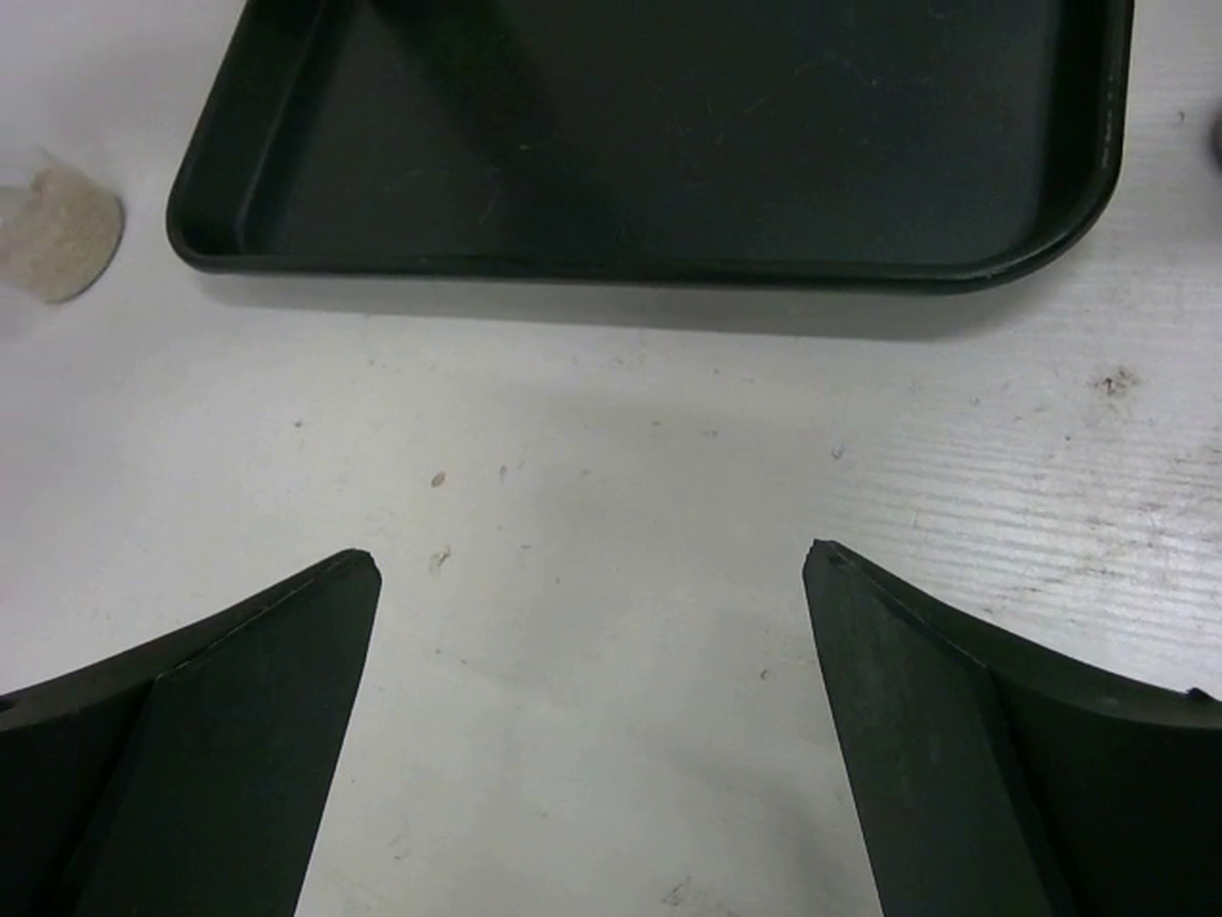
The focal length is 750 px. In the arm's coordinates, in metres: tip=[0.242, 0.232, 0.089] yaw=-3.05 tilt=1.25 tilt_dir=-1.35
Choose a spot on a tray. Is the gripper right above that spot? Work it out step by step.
Tray: pixel (913, 144)
Spot straight below the gripper: (690, 615)
Gap right in the picture ~ 0.079 m
Gap up in the picture ~ 0.134 m
Picture right, in the arm's axes = (cos(yaw), sin(yaw)) = (cos(-3.05), sin(-3.05)) = (-0.996, -0.091)
Picture up, in the arm's axes = (-sin(yaw), cos(yaw)) = (0.091, -0.996)
Move = gap right * picture right + gap up * picture up = 0.079 * (-0.996, -0.091) + 0.134 * (0.091, -0.996) = (-0.066, -0.141) m
New position = tip + move = (0.242, 0.232) + (-0.066, -0.141) = (0.176, 0.091) m
Distance to move = sqrt((-0.066)**2 + (-0.141)**2) = 0.156 m
Lined up (within 0.02 m)? 0.156 >= 0.02, so no
